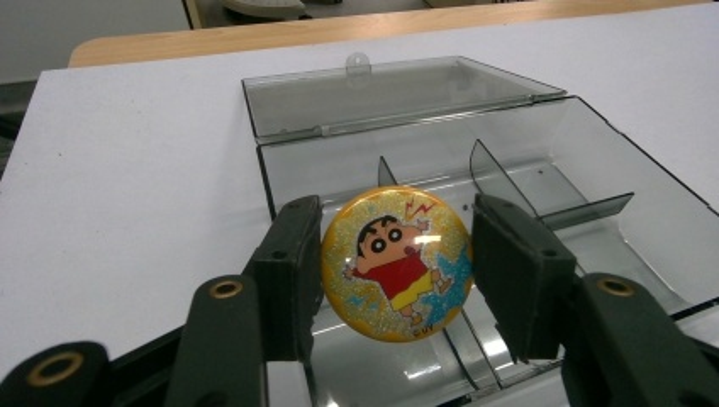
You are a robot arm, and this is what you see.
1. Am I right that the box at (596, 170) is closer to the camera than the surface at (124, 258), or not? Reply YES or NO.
NO
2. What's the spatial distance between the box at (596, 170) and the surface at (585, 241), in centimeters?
4.3 centimeters
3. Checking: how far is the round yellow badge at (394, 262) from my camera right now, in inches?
3.5 inches
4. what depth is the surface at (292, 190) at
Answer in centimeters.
19.5 centimeters
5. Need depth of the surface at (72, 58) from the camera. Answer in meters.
0.330 meters
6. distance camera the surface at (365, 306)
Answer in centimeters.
8.7 centimeters
